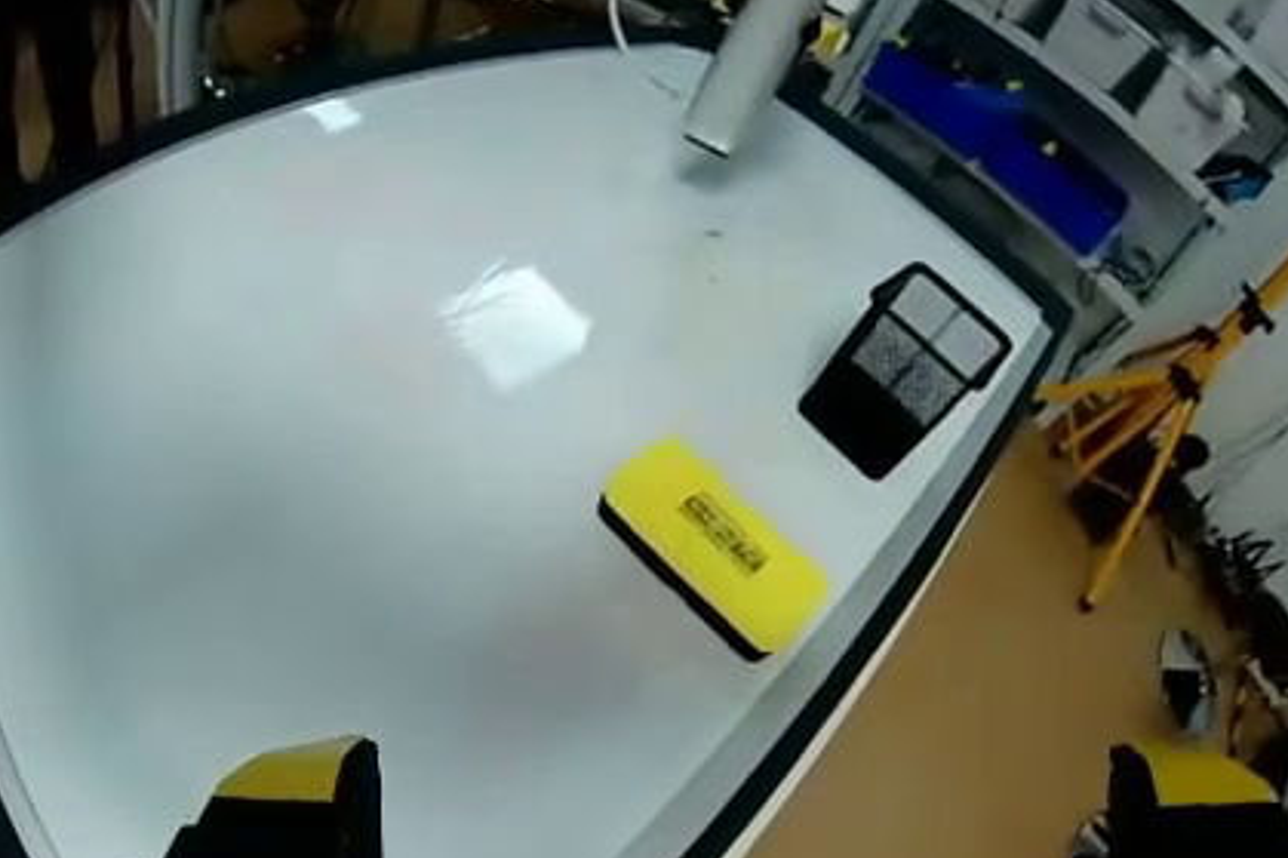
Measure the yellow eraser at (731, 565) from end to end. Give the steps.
Physical size ≈ 11.0 cm
Opposite edges: (626, 464), (801, 632)
Size in the image = √((801 − 626)² + (632 − 464)²) = 243 px
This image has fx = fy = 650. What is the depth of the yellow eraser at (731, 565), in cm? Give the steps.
Distance from the camera = focal length × physical size ÷ size in the image = 650 × 11.0 ÷ 243 = 29.4 cm
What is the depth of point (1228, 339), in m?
1.34
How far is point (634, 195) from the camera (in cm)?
46.6
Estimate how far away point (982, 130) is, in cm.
158.6
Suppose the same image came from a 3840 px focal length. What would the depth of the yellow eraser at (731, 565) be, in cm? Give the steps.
Distance from the camera = focal length × physical size ÷ size in the image = 3840 × 11.0 ÷ 243 = 173.8 cm
